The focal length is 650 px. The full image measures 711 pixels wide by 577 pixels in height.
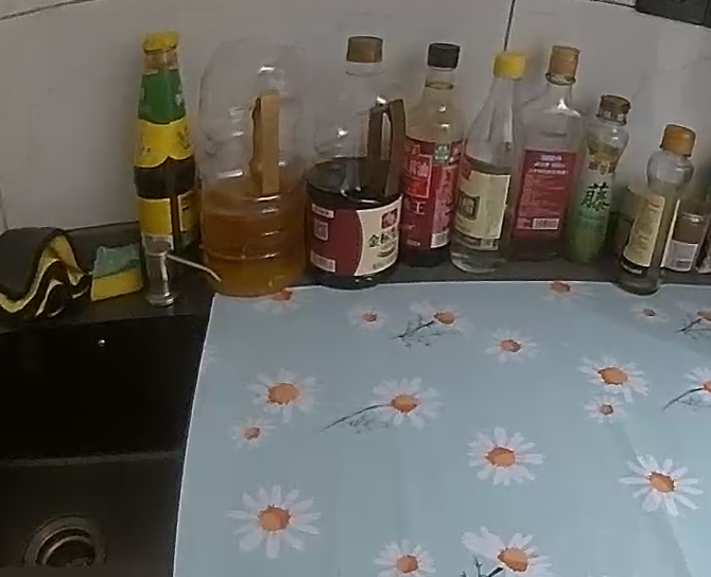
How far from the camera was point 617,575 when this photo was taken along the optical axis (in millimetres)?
394

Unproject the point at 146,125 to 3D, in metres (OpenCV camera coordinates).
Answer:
(-0.219, -0.171, 0.639)

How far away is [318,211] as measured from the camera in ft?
2.204

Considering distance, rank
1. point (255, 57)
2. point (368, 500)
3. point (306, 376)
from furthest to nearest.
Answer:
point (255, 57)
point (306, 376)
point (368, 500)

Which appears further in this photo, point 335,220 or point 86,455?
point 86,455

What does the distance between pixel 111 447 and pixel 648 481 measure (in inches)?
23.86

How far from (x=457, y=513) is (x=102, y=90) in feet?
1.901

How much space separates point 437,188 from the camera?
68.9cm

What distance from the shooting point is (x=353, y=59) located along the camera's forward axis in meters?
0.607

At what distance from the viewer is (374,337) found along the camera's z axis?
0.630 meters

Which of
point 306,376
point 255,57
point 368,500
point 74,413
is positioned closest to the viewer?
point 368,500

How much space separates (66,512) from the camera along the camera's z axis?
0.694m

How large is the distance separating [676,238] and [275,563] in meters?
0.598

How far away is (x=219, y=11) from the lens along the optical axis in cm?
64.2

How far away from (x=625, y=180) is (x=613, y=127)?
0.092 meters

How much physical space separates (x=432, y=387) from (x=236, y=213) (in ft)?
0.862

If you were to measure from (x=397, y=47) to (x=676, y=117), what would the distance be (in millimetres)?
342

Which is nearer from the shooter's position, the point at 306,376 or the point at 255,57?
the point at 306,376

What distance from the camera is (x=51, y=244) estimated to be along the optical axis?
687mm

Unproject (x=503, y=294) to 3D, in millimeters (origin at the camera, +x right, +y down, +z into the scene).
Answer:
(159, 5, 697)

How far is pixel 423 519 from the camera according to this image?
447 millimetres

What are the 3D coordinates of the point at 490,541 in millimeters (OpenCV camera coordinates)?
(91, 176, 427)
